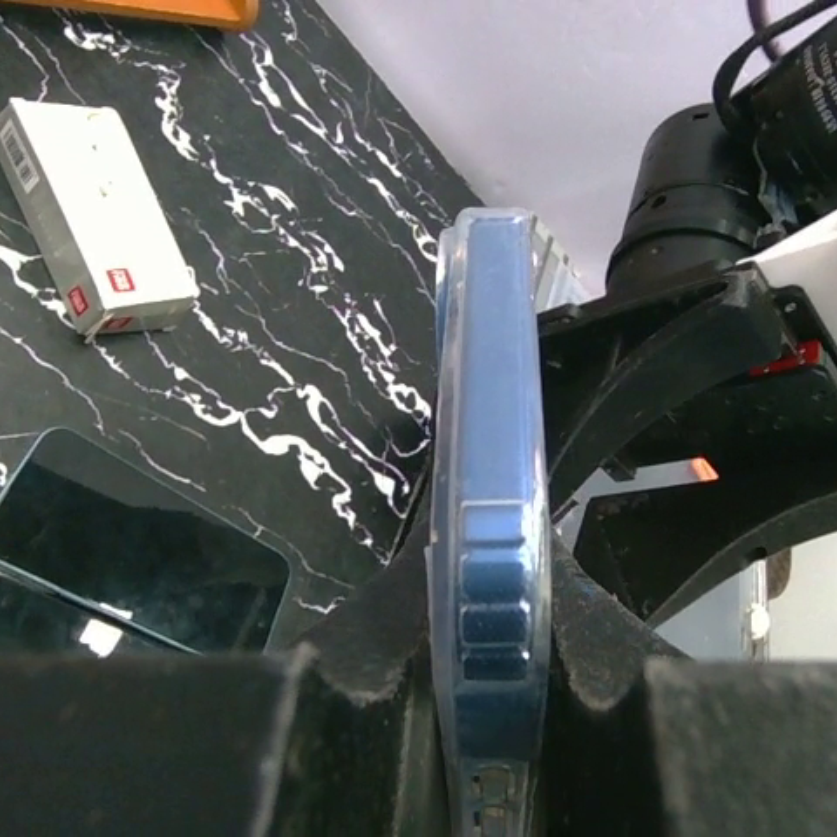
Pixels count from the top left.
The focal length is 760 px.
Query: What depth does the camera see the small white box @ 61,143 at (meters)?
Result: The small white box @ 61,143 sits about 0.370 meters away.
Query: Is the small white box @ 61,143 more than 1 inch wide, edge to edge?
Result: Yes.
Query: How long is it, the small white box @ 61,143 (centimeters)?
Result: 11.9 centimeters or so.
